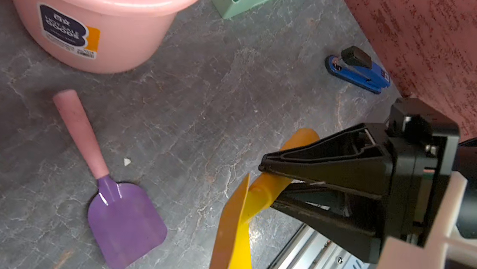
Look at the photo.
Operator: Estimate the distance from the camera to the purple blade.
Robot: The distance between the lens and the purple blade is 34.9 cm.
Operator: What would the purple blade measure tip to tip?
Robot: Lengthwise, the purple blade comes in at around 9.9 cm.
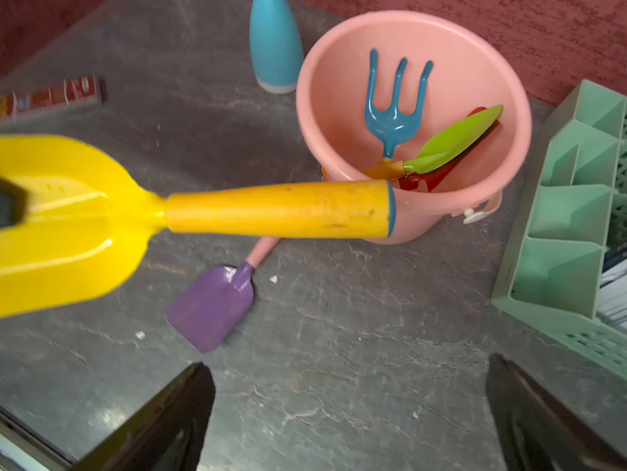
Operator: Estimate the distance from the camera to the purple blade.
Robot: The distance between the lens and the purple blade is 34.6 cm.
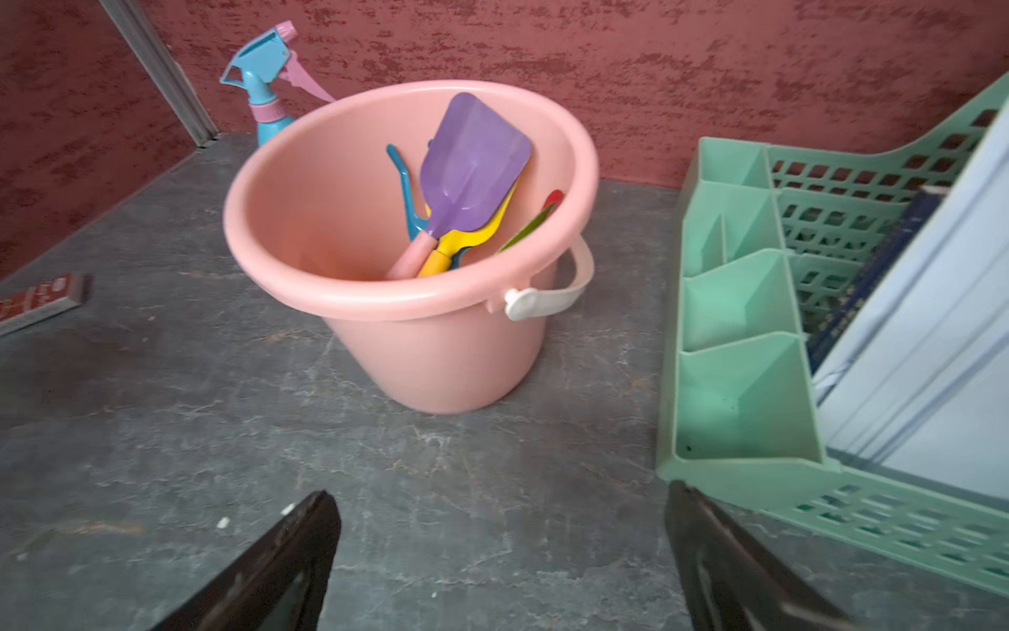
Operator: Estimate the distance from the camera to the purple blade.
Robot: The distance between the lens and the purple blade is 27.4 cm.
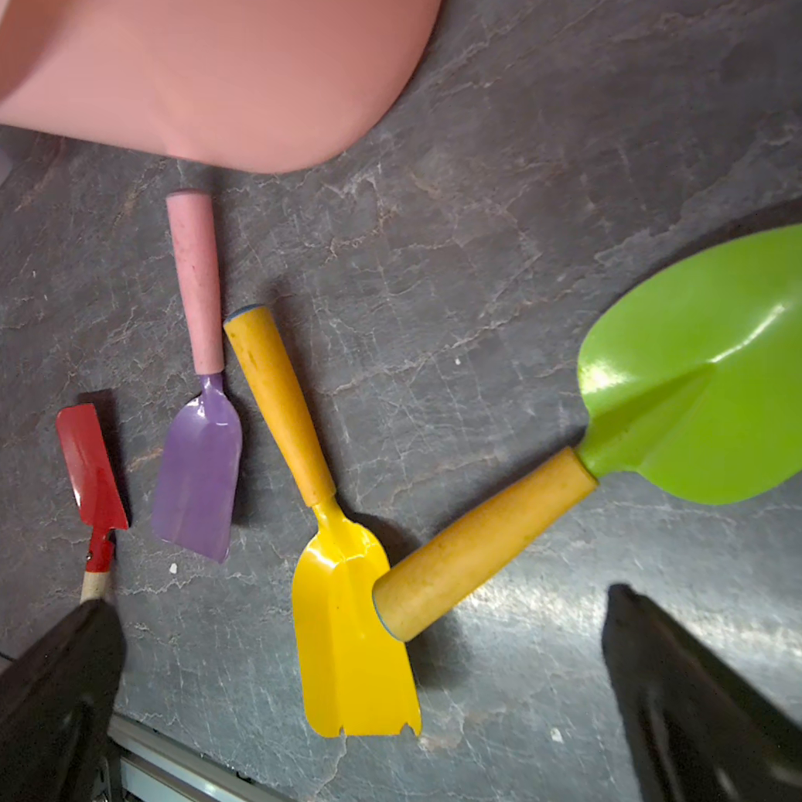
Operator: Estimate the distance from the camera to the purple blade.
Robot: The distance between the lens and the purple blade is 33.2 cm.
